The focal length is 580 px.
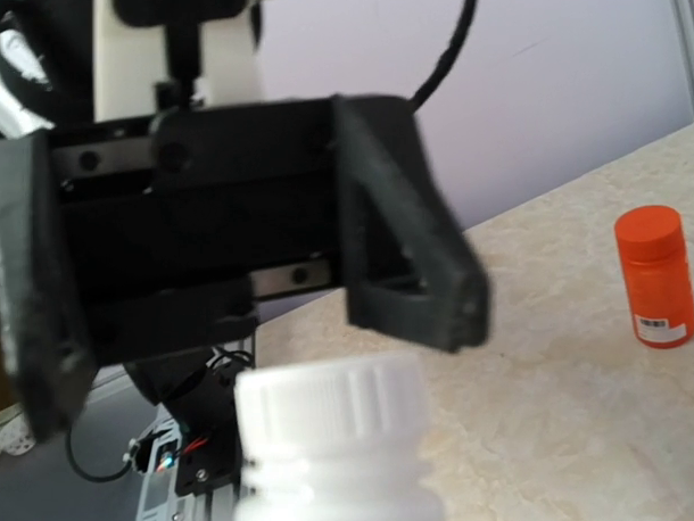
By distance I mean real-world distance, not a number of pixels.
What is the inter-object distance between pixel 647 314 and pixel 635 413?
80mm

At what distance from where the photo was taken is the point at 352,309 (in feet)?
0.561

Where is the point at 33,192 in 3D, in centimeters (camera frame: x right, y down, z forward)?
(-6.5, -1.4, 11.1)

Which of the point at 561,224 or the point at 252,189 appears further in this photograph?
the point at 561,224

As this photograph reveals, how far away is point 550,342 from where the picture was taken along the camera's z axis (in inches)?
19.91

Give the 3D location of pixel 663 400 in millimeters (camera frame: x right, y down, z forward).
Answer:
(237, 105, 397)

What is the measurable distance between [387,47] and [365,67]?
0.121ft

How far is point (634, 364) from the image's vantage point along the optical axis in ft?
1.442

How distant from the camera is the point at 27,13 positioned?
7.40 inches

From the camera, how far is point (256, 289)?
0.164 metres

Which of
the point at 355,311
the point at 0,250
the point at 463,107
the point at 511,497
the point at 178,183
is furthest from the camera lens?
the point at 463,107

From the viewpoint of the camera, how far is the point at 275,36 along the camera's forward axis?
66.6cm

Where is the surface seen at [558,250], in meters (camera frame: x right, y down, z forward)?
(0.233, -0.011, 0.622)

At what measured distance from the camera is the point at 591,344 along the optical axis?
481 mm

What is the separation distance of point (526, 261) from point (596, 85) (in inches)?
12.06

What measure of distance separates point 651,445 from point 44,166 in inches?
15.94

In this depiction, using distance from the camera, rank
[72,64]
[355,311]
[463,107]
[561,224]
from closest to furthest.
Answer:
[355,311]
[72,64]
[561,224]
[463,107]

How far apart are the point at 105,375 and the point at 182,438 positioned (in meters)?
0.277

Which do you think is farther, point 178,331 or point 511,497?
point 511,497

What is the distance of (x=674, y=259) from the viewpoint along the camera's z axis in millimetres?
396

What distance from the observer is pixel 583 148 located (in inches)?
30.93

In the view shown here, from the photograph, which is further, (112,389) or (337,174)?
(112,389)

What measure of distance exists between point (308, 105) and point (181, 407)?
0.479 m
